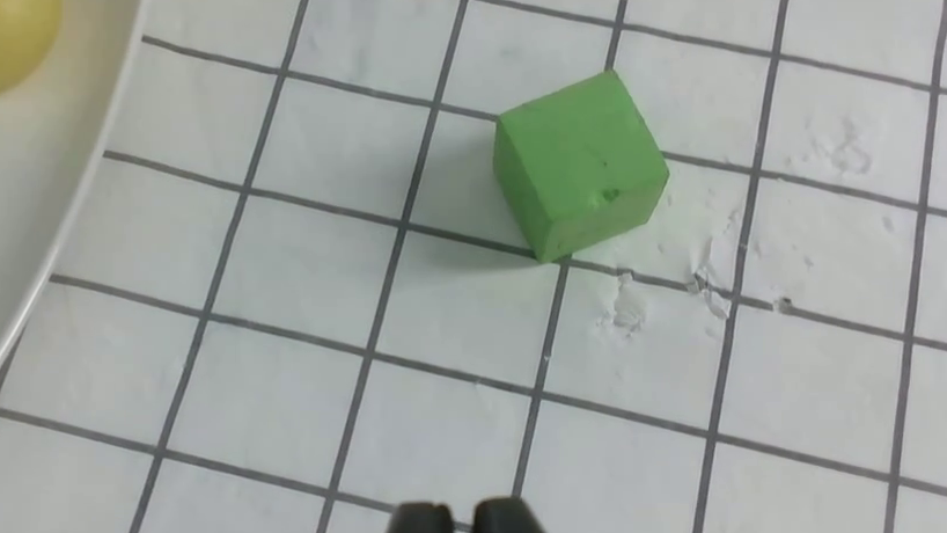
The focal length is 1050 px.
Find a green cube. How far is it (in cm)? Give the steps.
Location: (580, 163)
Edges: (505, 195), (652, 136)
Size in pixels = √((652 - 505)² + (195 - 136)²) = 158 px
Physical size ≈ 4.5 cm
Distance = focal length · physical size / size in pixels = 1050 · 4.5 / 158 = 29.9 cm
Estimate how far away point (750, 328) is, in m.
0.300
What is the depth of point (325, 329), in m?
0.303
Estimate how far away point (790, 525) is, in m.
0.283
